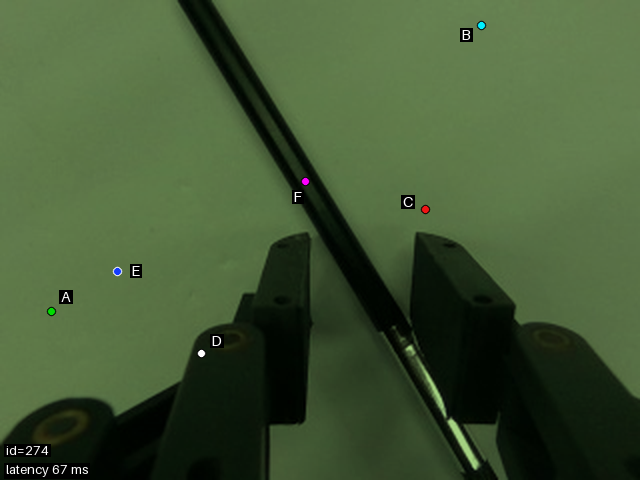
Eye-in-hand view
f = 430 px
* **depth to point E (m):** 0.11
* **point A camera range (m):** 0.11
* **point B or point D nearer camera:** point D
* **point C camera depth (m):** 0.11
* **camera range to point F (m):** 0.11
